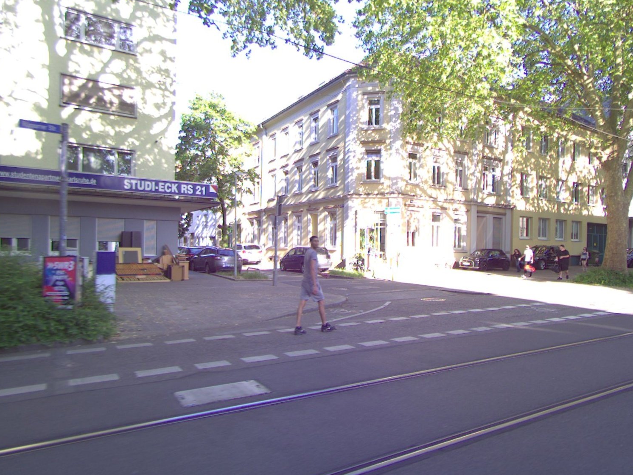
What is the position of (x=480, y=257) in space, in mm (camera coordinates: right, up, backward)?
(10919, -1278, -27970)

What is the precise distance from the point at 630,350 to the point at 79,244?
18.9 metres

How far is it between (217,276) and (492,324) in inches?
519

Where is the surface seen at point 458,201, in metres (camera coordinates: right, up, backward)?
(10.35, 2.51, -30.69)

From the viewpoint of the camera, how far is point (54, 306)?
22.9ft

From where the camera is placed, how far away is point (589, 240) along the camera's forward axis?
135ft

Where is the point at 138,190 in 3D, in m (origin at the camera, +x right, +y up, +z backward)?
(-7.59, 1.93, -17.80)

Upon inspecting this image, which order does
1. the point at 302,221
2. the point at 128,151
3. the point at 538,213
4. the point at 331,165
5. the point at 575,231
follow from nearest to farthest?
the point at 128,151 → the point at 331,165 → the point at 302,221 → the point at 538,213 → the point at 575,231

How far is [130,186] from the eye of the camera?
17.6m

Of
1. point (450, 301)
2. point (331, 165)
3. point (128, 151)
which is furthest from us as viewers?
point (331, 165)

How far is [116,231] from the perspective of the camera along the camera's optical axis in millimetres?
18664

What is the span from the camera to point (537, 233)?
36238mm

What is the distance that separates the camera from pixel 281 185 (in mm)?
36765

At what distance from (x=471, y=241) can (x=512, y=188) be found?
6.45 meters

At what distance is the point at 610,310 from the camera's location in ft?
35.9

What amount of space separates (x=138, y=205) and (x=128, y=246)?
1.97 meters

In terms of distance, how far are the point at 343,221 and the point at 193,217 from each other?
122 feet

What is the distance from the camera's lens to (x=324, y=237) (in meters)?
30.4

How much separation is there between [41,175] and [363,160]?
18437mm

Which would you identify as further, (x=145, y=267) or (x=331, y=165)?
(x=331, y=165)

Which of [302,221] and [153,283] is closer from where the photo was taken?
[153,283]

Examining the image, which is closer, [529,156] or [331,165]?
[331,165]

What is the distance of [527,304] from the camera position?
463 inches
